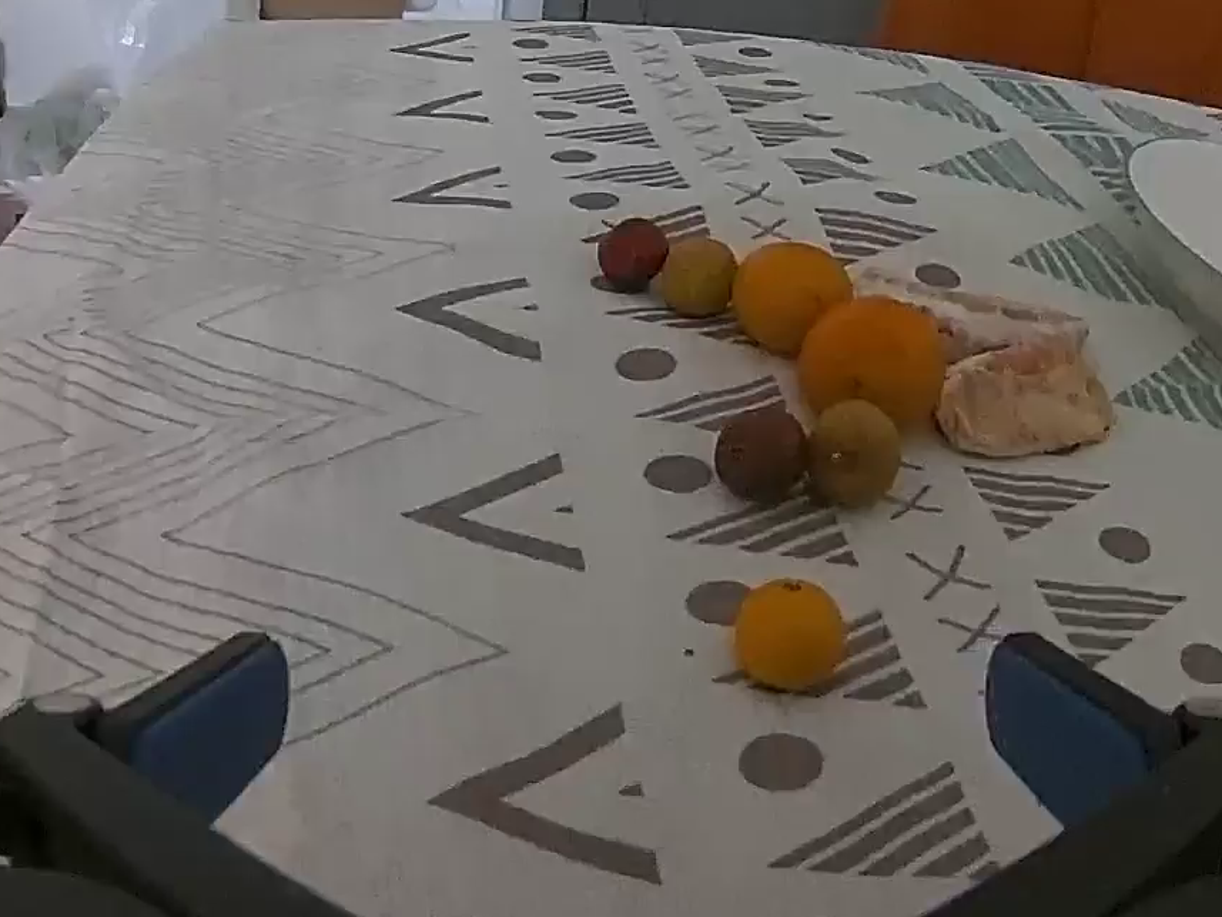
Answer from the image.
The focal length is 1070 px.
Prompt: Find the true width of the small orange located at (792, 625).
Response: ~2.5 cm

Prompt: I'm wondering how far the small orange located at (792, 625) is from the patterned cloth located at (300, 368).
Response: ~16.3 cm

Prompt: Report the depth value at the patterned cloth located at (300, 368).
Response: ~30.2 cm

